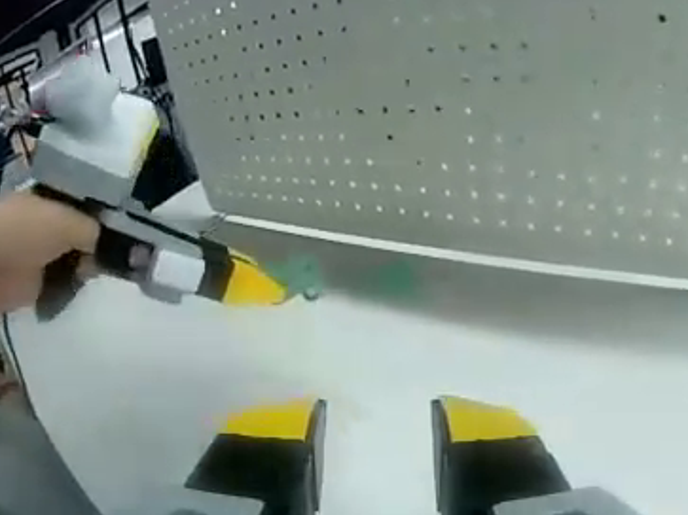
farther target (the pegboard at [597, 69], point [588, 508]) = the pegboard at [597, 69]
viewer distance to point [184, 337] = 378 mm
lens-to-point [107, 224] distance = 190 mm
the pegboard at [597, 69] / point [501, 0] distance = 86 mm
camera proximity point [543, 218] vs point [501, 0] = point [501, 0]
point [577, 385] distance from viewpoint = 241 mm
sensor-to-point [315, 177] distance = 429 mm
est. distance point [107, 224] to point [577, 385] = 315 mm
